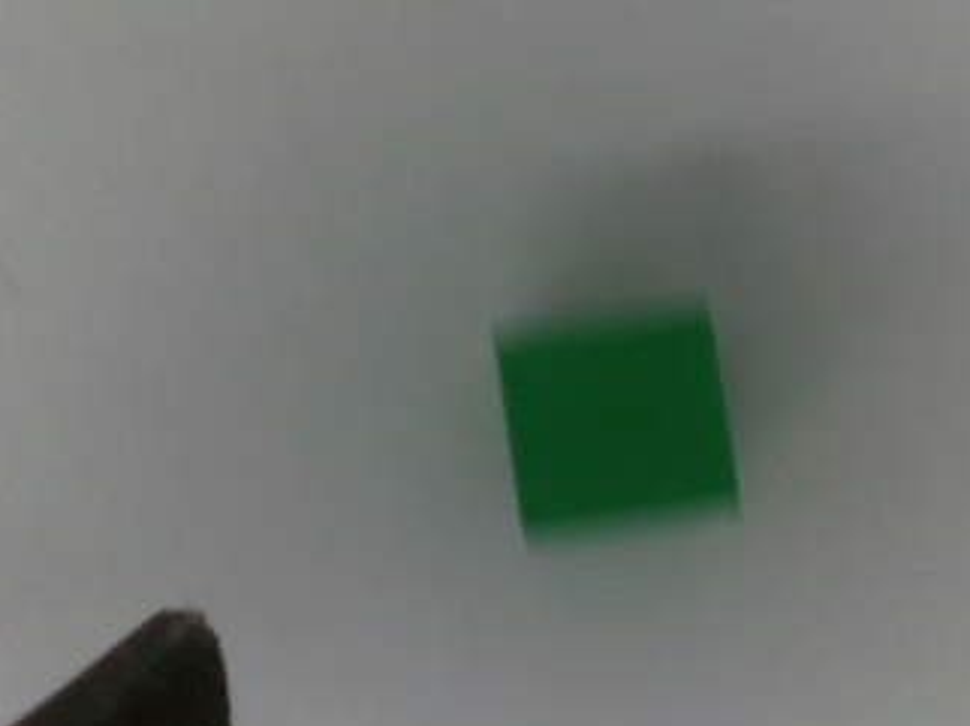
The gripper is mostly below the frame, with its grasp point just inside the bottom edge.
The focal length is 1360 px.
distance from fingertips to the green cube near (616, 423)? Reply in plain English.
The green cube near (616, 423) is 17.9 centimetres away.
